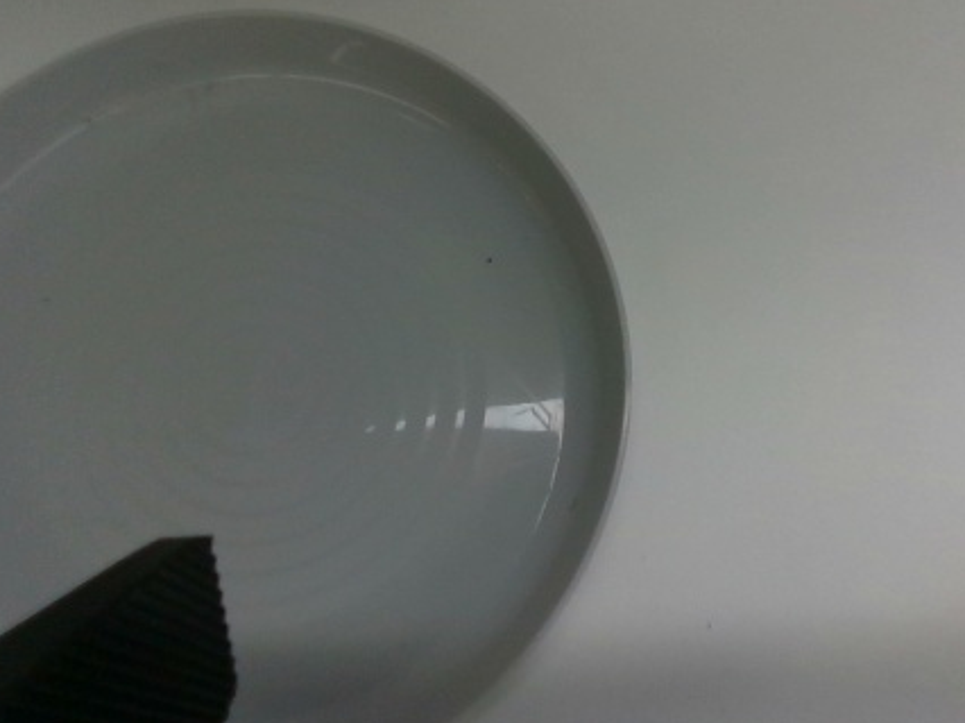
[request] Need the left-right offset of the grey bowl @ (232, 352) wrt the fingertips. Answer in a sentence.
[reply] The horizontal offset in the image from the tool tip to the grey bowl @ (232, 352) is 10.3 cm left.
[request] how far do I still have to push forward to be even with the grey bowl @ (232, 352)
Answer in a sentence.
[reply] Ignoring sideways offset, the grey bowl @ (232, 352) is ahead of the fingertips along the gripper's axis by 13.8 cm.
